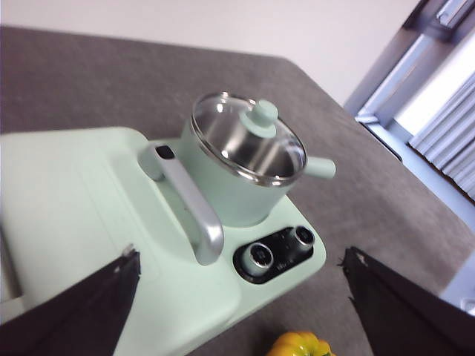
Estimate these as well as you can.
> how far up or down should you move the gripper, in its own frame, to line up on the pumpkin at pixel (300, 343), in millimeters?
218 mm down.
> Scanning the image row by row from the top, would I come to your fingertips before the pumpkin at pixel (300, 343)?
Yes.
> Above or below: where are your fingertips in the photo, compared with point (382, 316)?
Above.
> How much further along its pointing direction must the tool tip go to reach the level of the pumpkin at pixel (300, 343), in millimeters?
170 mm.
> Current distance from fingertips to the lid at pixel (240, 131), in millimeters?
282 mm.
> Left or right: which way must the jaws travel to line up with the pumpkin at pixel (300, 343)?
Right.
